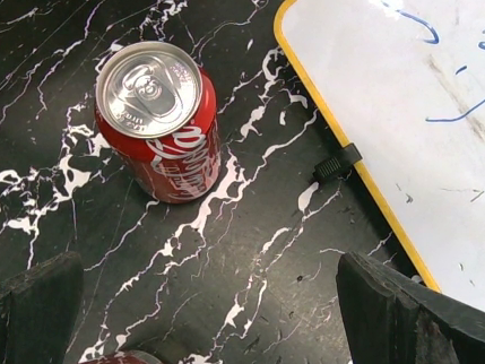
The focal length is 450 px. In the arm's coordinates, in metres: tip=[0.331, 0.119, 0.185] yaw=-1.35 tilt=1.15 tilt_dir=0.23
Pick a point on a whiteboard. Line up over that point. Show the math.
Whiteboard: pixel (441, 50)
Going straight down, the gripper lands at: (224, 298)
Error right in the image ≈ 0.137 m
Error up in the image ≈ 0.145 m
Image right, in the arm's axes = (cos(yaw), sin(yaw)) = (cos(-1.35), sin(-1.35)) = (0.219, -0.976)
Image up, in the arm's axes = (-sin(yaw), cos(yaw)) = (0.976, 0.219)
Move = error right × image right + error up × image up = 0.137 × (0.219, -0.976) + 0.145 × (0.976, 0.219) = (0.172, -0.102) m
Target = tip + move = (0.331, 0.119) + (0.172, -0.102) = (0.503, 0.017) m
Length of the move = √(0.172² + (-0.102)²) = 0.200 m
Lined up before moving (within 0.02 m)? 0.200 ≥ 0.02, so no
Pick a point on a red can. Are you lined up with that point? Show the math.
Red can: pixel (155, 97)
Going straight down, the gripper lands at: (224, 298)
Error right in the image ≈ -0.031 m
Error up in the image ≈ 0.090 m
Image right, in the arm's axes = (cos(yaw), sin(yaw)) = (cos(-1.35), sin(-1.35)) = (0.219, -0.976)
Image up, in the arm's axes = (-sin(yaw), cos(yaw)) = (0.976, 0.219)
Move = error right × image right + error up × image up = -0.031 × (0.219, -0.976) + 0.090 × (0.976, 0.219) = (0.081, 0.050) m
Target = tip + move = (0.331, 0.119) + (0.081, 0.050) = (0.412, 0.169) m
Length of the move = √(0.081² + 0.050²) = 0.095 m
Lined up (within 0.02 m)? 0.095 ≥ 0.02, so no
